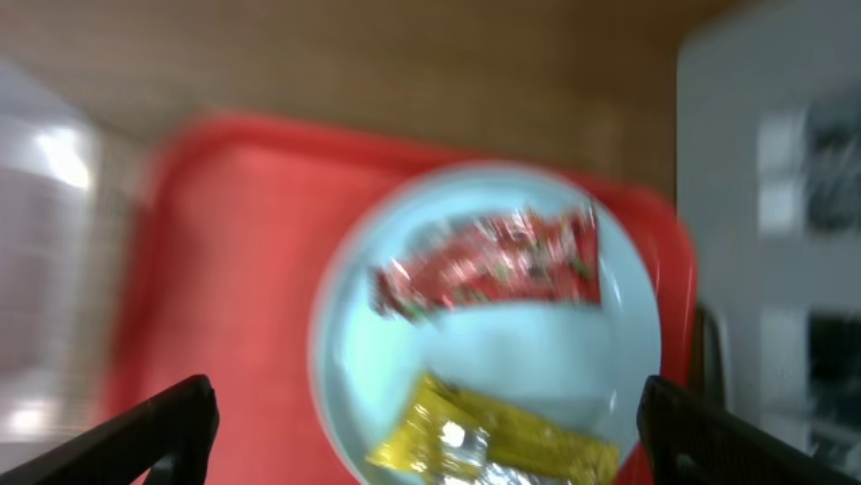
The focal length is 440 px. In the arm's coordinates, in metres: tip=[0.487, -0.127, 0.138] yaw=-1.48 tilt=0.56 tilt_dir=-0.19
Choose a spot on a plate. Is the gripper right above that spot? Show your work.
Plate: at (560, 357)
Spot straight below the gripper: (382, 325)
Gap right in the image ≈ 0.101 m
Gap up in the image ≈ -0.018 m
Image right, in the arm's axes = (cos(yaw), sin(yaw)) = (cos(-1.48), sin(-1.48)) = (0.091, -0.996)
Image up, in the arm's axes = (-sin(yaw), cos(yaw)) = (0.996, 0.091)
Move = gap right * image right + gap up * image up = 0.101 * (0.091, -0.996) + (-0.018) * (0.996, 0.091) = (-0.009, -0.102) m
New position = tip + move = (0.487, -0.127) + (-0.009, -0.102) = (0.478, -0.229) m
Distance to move = sqrt((-0.009)^2 + (-0.102)^2) = 0.102 m
Lined up (within 0.02 m)? 0.102 >= 0.02, so no
